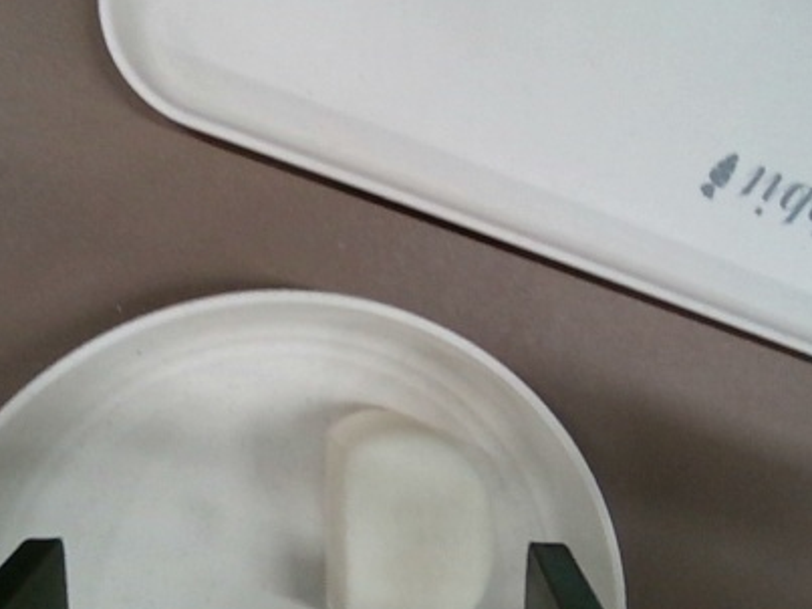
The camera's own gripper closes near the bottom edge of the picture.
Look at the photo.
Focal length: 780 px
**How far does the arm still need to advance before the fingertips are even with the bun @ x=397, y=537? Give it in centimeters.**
About 5.3 cm

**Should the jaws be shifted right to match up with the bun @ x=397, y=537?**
Yep

